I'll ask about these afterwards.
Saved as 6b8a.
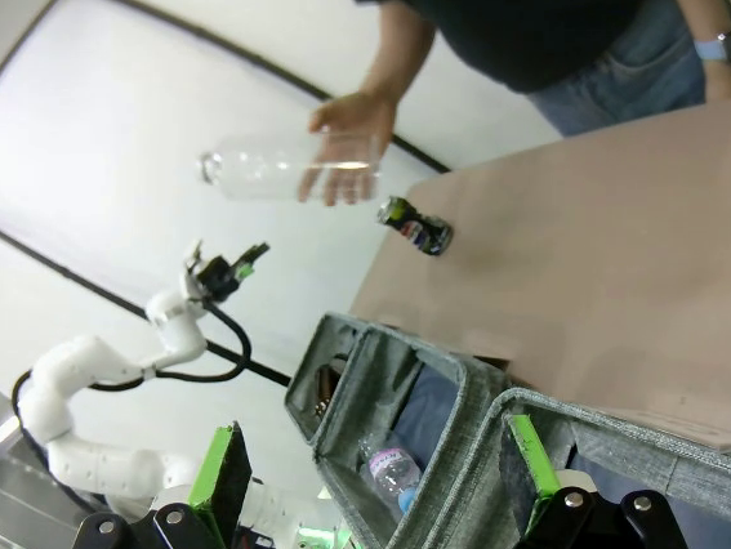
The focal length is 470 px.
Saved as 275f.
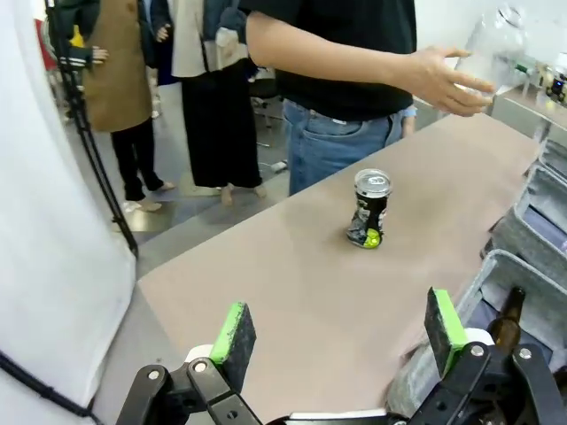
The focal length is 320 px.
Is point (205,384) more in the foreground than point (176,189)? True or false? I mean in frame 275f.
True
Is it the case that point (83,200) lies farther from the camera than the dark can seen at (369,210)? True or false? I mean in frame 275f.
True
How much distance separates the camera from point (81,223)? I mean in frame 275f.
That's 3.6 ft.
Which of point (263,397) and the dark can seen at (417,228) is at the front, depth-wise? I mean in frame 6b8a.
the dark can seen at (417,228)
